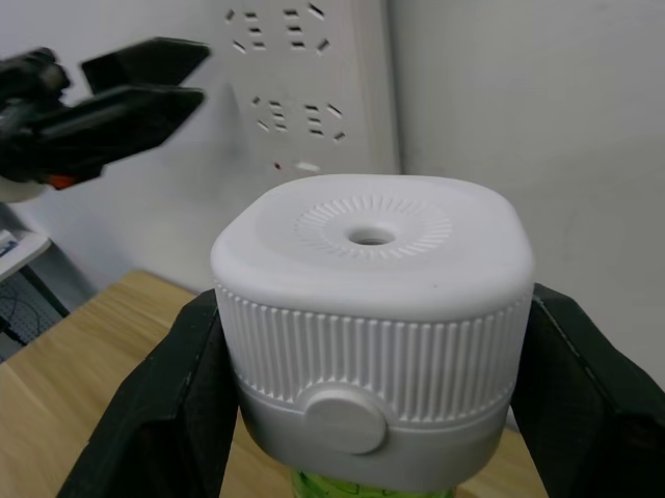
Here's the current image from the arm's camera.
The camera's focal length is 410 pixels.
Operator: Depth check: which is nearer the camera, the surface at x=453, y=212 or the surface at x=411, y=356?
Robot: The surface at x=411, y=356
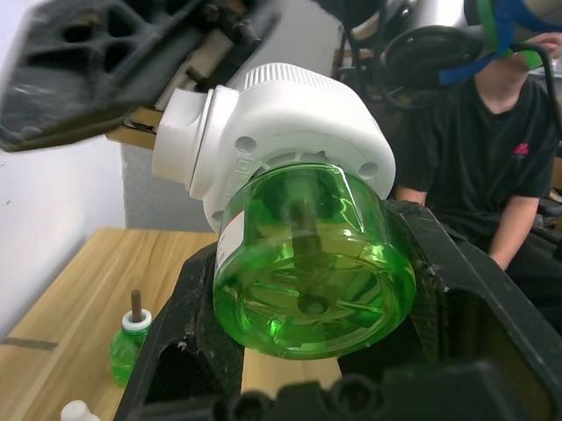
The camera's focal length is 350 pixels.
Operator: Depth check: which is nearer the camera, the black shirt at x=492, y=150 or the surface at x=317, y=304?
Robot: The surface at x=317, y=304
